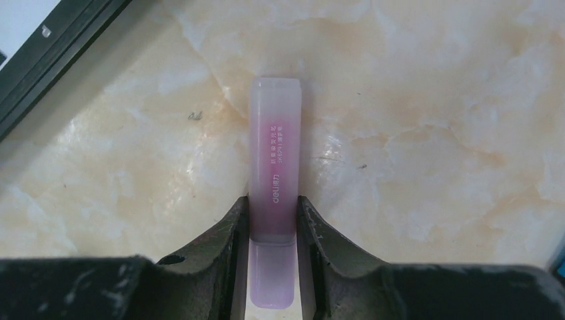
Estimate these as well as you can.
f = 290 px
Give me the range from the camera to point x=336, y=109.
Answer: 5 in.
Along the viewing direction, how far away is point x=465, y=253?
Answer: 7 in.
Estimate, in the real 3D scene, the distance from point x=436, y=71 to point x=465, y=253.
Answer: 4 in.
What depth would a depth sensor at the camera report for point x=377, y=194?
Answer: 6 in.
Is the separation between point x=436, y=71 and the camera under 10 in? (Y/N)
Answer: Y.
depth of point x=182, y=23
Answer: 5 in.
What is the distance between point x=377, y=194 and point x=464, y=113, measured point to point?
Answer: 2 in.
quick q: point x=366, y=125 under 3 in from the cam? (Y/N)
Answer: N.
